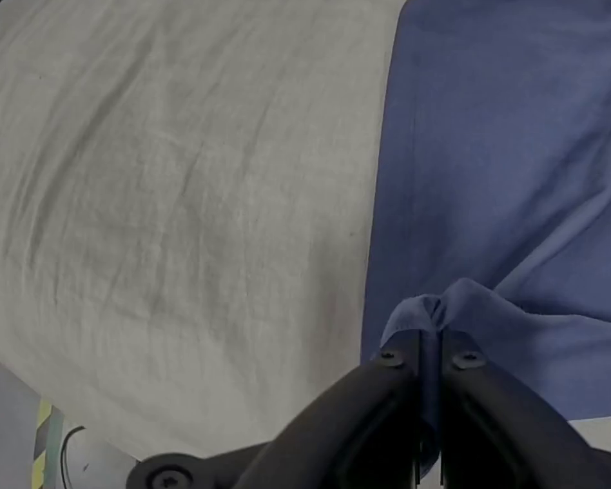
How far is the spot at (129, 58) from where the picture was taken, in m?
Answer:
0.285 m
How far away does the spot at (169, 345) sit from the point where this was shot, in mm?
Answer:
184 mm
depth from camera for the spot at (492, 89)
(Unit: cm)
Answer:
20.4 cm
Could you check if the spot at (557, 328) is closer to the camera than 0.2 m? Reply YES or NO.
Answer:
YES
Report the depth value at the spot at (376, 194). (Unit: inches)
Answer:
7.5 in
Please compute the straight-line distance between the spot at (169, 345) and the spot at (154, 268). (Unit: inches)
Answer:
1.7 in
